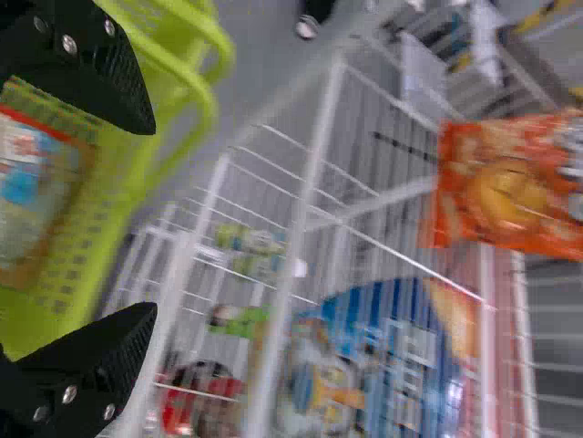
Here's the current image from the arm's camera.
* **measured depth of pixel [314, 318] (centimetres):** 46.5
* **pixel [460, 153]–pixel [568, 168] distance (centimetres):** 9.7
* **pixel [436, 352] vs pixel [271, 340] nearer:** pixel [271, 340]
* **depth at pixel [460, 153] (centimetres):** 38.1
